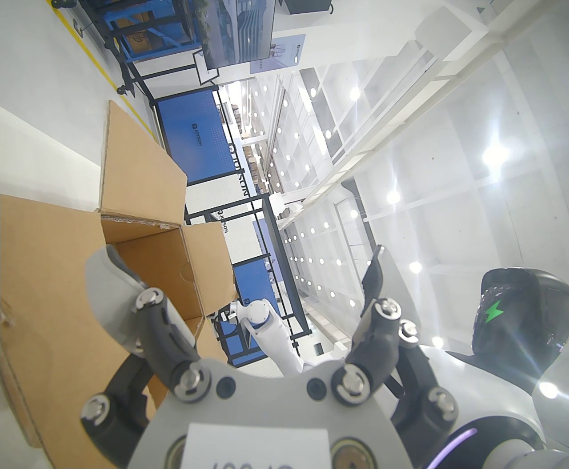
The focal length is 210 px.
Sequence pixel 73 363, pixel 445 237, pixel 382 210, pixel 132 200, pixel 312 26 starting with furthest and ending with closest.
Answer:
pixel 382 210
pixel 445 237
pixel 312 26
pixel 132 200
pixel 73 363

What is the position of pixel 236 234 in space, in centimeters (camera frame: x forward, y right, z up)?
(329.3, -54.2, 6.4)

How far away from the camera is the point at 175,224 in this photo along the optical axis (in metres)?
0.427

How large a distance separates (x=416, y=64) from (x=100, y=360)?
5943mm

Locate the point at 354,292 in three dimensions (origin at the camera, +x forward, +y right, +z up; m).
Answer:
(5.918, 2.300, -1.500)

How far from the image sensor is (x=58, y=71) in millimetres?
1278

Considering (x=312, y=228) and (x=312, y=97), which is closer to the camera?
(x=312, y=97)

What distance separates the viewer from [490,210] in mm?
3440

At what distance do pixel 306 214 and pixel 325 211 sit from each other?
2.128 feet

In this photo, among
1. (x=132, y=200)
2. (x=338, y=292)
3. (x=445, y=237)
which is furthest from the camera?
(x=338, y=292)

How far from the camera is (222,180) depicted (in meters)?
3.358

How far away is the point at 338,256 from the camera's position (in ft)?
20.917

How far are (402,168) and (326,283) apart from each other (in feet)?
12.856

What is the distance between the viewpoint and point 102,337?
0.538 feet

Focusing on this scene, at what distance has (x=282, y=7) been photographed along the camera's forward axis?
244.5 cm

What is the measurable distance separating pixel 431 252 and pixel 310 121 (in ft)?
13.503

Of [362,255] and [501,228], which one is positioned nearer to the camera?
[501,228]

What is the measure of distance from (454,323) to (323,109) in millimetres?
5548

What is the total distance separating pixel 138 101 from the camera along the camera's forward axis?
107.79 inches

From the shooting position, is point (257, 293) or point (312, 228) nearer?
point (257, 293)

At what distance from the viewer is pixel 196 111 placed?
3.364 metres

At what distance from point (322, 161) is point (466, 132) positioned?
3.019m

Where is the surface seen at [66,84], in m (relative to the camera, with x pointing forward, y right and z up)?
(1.353, -1.455, 1.094)
